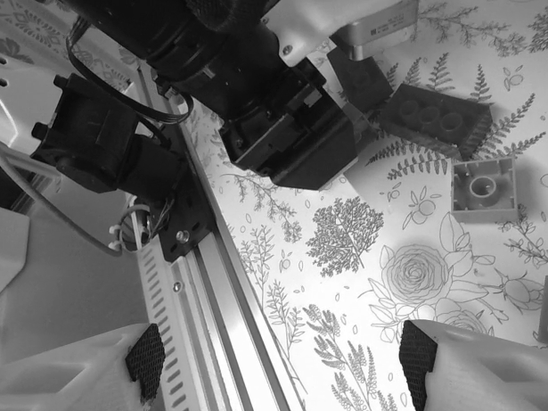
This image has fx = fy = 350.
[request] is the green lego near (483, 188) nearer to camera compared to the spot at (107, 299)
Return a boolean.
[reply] True
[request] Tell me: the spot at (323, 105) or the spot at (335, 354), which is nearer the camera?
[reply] The spot at (323, 105)
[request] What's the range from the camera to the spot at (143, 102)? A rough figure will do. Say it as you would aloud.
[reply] Five hundred fifty-one millimetres
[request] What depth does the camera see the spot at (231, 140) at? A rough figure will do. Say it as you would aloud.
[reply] Two hundred one millimetres
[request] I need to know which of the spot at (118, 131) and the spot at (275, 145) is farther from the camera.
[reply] The spot at (118, 131)
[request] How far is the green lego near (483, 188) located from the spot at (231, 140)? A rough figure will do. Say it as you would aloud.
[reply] One hundred forty-seven millimetres
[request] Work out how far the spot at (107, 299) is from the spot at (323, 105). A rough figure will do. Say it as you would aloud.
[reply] Three hundred sixty-four millimetres
